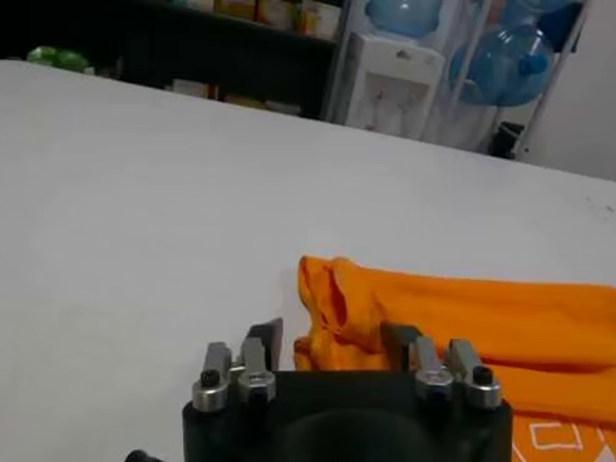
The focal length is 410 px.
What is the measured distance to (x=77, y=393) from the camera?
169 mm

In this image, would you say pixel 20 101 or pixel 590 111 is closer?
pixel 20 101

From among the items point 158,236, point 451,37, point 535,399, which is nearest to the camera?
point 535,399

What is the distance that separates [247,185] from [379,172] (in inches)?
6.37

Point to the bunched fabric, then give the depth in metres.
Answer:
[341, 308], 0.238 metres

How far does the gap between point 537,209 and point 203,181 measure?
1.184ft

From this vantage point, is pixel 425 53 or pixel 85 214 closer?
pixel 85 214

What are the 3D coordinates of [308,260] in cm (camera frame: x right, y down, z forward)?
(0.0, 1.9, 27.2)

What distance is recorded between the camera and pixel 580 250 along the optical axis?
0.385 m

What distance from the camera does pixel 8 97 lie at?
0.436 m

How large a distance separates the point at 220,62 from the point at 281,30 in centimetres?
28.5

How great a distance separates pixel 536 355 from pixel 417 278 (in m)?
0.083

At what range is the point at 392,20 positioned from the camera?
56.07 inches

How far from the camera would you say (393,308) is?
0.825 feet

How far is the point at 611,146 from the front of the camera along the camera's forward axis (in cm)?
199.2

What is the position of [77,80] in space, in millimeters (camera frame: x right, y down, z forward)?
(-295, -191, 529)

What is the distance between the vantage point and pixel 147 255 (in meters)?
0.255

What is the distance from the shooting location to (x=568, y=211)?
18.51 inches
